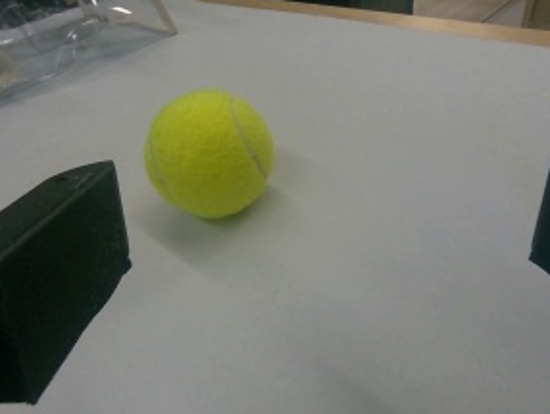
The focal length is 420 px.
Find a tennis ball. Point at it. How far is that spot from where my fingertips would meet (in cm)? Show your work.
Where the fingertips would meet: at (332, 207), depth ≈ 11.2 cm
Tennis ball: at (210, 149), depth ≈ 19.2 cm
Forward = object depth − fingertip depth = 19.2 − 11.2 = 8.0 cm
Right of the fingertips ≈ -4.9 cm
Down from the fingertips ≈ -2.2 cm
Straight-line distance = √(forward² + right² + down²) = √(8.0² + (-4.9)² + (-2.2)²) = 9.6 cm
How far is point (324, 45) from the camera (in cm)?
42.4
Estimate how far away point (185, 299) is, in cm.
19.1
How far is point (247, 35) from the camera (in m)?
0.472
